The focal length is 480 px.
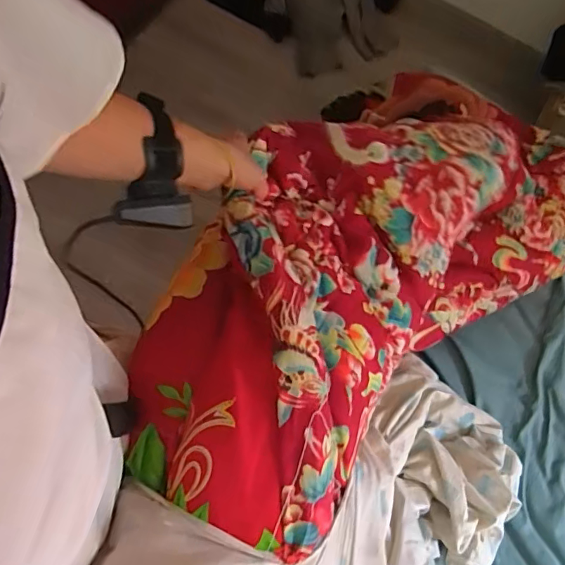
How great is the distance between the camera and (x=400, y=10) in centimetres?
148.9

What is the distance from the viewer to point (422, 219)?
1.917 feet

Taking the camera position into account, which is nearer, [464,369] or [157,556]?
[157,556]

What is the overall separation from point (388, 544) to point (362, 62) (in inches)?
54.03

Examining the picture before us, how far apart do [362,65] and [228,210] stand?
1.144m

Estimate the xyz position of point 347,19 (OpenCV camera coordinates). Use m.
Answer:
(0.197, -0.718, 1.481)

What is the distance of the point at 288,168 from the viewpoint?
61.5cm

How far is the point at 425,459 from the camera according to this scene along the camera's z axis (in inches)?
24.64

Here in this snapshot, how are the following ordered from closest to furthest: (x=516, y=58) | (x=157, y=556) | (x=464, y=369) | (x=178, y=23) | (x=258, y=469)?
1. (x=157, y=556)
2. (x=258, y=469)
3. (x=464, y=369)
4. (x=516, y=58)
5. (x=178, y=23)

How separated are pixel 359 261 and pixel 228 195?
0.169 m

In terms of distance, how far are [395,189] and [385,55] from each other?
42.20 inches

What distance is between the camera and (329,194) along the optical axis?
24.23 inches

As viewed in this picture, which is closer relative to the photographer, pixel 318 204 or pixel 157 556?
pixel 157 556

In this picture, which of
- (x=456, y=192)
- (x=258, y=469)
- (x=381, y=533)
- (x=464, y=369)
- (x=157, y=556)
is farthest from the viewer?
(x=464, y=369)

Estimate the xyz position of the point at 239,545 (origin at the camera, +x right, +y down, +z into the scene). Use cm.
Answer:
(-3.9, 24.0, 41.7)

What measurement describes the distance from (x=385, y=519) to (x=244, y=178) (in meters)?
0.411

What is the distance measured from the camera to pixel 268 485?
0.425 metres

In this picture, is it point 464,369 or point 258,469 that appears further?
point 464,369

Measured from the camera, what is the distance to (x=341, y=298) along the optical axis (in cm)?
56.6

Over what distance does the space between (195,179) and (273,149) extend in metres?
0.141

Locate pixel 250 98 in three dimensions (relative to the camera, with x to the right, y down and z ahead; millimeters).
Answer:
(-80, -546, 1624)

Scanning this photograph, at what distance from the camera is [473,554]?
2.002ft

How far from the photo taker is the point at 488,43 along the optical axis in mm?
1438
